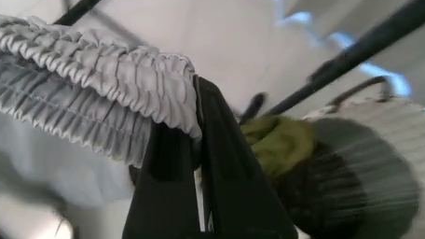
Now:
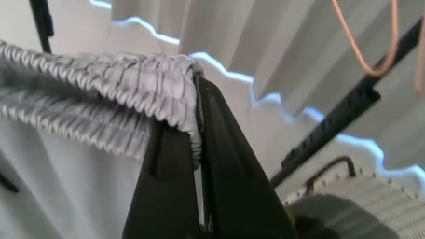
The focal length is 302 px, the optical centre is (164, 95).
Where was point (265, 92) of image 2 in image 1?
[294, 10]
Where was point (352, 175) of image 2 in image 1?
[383, 100]
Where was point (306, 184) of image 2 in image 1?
[333, 102]
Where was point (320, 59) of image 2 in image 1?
out of view
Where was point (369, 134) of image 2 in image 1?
[399, 68]
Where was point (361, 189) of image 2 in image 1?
[387, 117]
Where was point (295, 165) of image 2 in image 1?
[327, 79]
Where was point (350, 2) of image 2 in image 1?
out of view
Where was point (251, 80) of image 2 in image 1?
out of view
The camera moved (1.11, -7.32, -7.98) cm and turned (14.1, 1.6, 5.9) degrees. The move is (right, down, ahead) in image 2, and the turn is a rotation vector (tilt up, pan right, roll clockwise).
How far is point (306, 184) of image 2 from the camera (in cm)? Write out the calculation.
Match in image 1: (333, 102)
Lens distortion: small
Corrected for the turn = (333, 102) rotated by (-14.1, -1.6, -5.9) degrees = (331, 160)
Shift in x = 331 - 306 = 25 px
Pixels from centre = 331 - 164 = 167 px
Depth = (focal length * move right - pixels from centre * move ahead) / shift = (302 * 1.11 - 167 * (-7.98)) / 25 = (335.22 - (-1332.66)) / 25 = 1667.88 / 25 = 66.7 cm
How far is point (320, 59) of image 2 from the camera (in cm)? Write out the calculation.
Match in image 1: out of view, so can't triangulate
Depth by eye ≈ 112.8 cm
